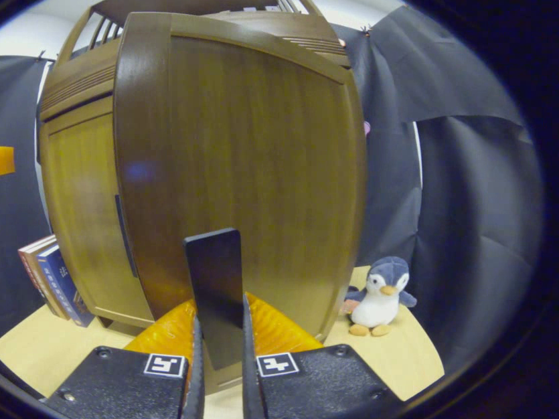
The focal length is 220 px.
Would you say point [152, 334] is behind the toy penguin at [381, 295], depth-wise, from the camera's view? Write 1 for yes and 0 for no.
0
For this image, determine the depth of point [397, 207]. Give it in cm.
95.2 centimetres
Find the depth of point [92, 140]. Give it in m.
0.211 metres
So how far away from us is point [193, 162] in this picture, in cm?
12.2 centimetres
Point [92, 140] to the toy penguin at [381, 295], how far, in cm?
65.4 centimetres
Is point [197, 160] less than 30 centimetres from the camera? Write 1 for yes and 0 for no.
1
